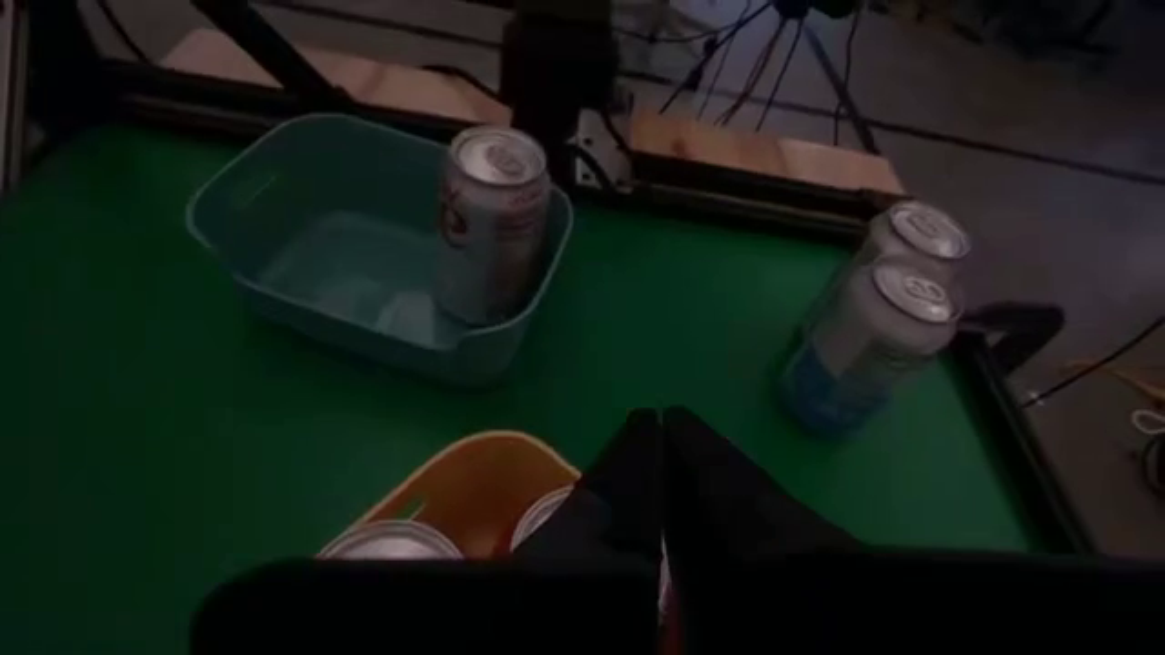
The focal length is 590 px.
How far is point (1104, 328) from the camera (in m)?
2.173
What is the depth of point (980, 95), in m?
3.374
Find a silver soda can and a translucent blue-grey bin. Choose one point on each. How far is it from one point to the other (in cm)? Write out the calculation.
Silver soda can: at (496, 190), depth ≈ 32.6 cm
Translucent blue-grey bin: at (314, 215), depth ≈ 43.6 cm
Gap in the image plane ≈ 15.2 cm
Depth gap = 43.6 − 32.6 = 11.0 cm
Total distance = √(gap in the image plane² + depth gap²) = √(15.2² + 11.0²) = 18.8 cm
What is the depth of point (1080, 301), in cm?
226.0
